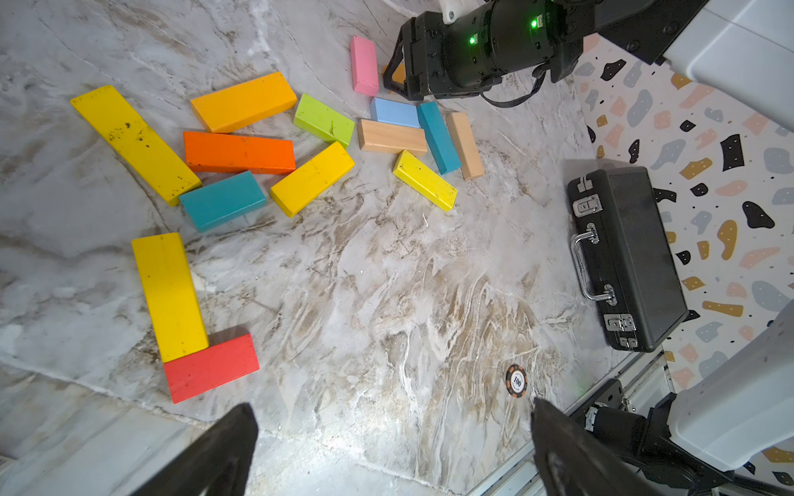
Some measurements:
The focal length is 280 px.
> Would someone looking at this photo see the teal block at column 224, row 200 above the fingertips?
yes
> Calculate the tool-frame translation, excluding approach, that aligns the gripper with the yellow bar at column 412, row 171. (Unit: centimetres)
right 2.5 centimeters and up 2.2 centimeters
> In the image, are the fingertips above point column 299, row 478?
yes
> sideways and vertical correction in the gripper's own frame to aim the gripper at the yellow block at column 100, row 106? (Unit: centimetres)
left 22.7 centimeters and up 9.0 centimeters
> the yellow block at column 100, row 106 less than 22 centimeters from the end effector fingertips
no
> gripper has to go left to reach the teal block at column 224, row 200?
yes
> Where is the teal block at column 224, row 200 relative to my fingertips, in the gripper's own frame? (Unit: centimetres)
left 14.6 centimeters, up 2.0 centimeters and forward 17.7 centimeters
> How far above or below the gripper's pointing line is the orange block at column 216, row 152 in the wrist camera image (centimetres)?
up 5.5 centimeters
